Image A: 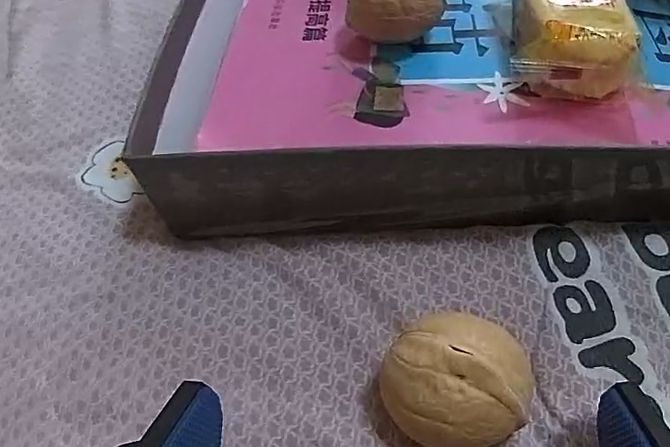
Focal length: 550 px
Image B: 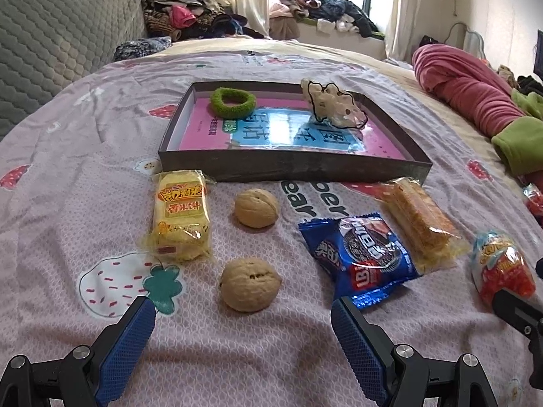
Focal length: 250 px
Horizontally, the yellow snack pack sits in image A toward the right.
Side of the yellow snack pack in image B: left.
